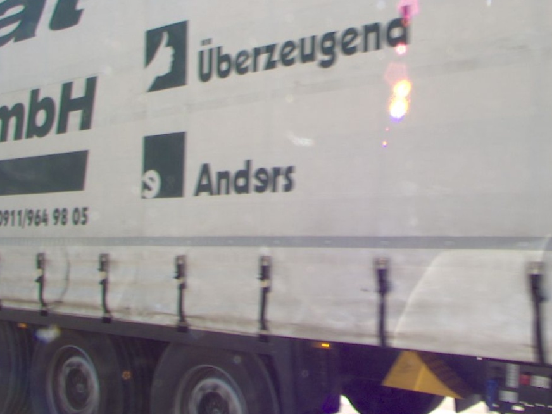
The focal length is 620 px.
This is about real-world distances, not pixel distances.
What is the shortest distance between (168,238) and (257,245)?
71cm

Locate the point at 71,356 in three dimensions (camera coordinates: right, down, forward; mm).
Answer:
(-1460, 1056, 4716)

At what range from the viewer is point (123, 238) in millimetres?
3995

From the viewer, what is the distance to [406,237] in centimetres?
265

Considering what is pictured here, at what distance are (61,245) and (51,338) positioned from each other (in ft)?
2.13

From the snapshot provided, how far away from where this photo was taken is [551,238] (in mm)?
2266

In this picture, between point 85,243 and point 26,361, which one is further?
point 26,361

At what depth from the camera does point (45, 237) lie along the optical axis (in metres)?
4.59

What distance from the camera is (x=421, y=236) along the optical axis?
8.54ft

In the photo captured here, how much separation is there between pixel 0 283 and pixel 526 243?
3991mm

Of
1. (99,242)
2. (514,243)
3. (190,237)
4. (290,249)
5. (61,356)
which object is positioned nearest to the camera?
(514,243)

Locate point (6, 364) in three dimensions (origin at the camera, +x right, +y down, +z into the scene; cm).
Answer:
(-202, 116, 499)

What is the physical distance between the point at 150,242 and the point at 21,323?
1.58 metres

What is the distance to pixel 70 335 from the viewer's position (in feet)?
15.5

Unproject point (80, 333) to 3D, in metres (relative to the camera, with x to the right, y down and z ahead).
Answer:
(-1.42, 0.91, 4.81)

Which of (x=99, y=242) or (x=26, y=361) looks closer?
(x=99, y=242)

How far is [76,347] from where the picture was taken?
4.75 meters

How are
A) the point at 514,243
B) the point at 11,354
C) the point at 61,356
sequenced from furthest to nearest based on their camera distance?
the point at 11,354, the point at 61,356, the point at 514,243

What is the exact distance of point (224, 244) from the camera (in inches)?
135

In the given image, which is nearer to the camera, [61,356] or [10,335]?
[61,356]

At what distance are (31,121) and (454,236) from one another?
3386 mm

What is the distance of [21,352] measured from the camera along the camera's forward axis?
4.94 meters

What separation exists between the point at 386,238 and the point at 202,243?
4.00ft
